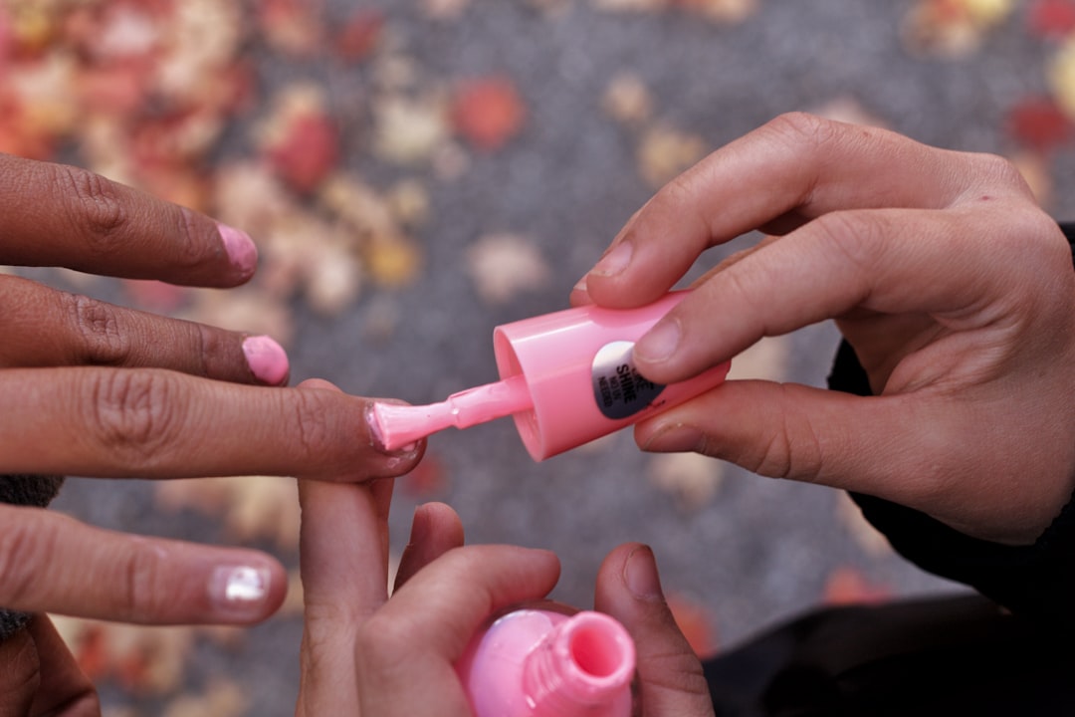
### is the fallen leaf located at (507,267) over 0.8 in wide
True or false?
true

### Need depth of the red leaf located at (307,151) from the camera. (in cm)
Roughly 73.1 cm from the viewpoint.

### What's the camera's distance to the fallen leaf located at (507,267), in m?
Around 0.703 m.

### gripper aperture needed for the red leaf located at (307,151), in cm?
It measures about 4.6 cm.

